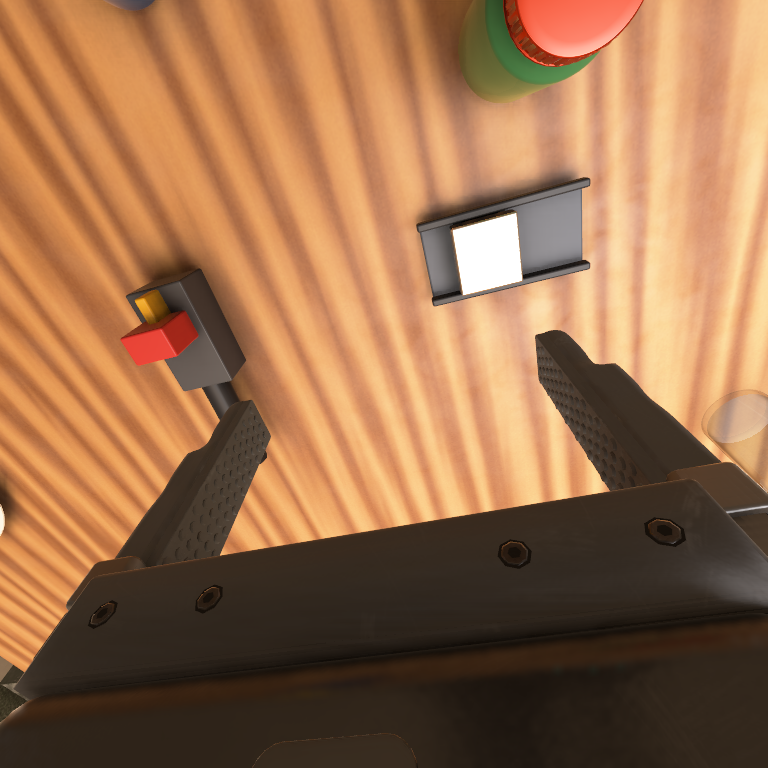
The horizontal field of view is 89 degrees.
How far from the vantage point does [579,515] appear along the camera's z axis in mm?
61

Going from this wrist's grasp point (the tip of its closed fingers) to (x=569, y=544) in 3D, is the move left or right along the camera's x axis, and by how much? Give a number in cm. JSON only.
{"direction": "right", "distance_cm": 2.4}

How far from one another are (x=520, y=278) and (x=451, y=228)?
7.6cm

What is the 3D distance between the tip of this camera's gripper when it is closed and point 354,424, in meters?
0.325

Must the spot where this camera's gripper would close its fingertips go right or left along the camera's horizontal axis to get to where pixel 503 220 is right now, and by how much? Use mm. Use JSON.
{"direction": "right", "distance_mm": 95}

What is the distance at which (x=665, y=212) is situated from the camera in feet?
1.137

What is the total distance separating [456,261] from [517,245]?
2.04 inches

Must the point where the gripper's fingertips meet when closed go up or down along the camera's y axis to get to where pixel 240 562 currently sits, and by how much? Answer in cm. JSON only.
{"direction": "down", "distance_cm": 3.0}

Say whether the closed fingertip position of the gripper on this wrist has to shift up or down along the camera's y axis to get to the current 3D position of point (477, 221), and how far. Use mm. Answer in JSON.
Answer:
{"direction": "up", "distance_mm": 137}

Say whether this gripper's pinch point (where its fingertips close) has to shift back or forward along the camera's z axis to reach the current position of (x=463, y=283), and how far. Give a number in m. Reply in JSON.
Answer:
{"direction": "forward", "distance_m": 0.194}

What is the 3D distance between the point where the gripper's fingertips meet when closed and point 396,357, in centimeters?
27.3

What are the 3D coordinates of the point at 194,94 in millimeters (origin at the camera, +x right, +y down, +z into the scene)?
(-151, -230, 311)

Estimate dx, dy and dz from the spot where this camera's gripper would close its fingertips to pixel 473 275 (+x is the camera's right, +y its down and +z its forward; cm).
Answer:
(7.6, -9.8, 19.1)

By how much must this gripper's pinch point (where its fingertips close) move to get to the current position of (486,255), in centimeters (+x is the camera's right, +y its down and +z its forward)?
(8.5, -11.3, 18.2)

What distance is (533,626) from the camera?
0.161ft

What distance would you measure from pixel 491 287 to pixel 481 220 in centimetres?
5.8

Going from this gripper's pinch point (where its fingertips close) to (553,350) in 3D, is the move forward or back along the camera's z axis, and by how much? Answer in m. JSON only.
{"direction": "back", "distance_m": 0.026}

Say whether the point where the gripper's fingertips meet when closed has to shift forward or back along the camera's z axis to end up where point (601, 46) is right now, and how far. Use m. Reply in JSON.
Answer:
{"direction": "forward", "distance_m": 0.028}

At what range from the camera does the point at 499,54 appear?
0.693 feet

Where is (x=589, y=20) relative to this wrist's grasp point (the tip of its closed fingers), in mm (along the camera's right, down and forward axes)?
(90, -168, 24)
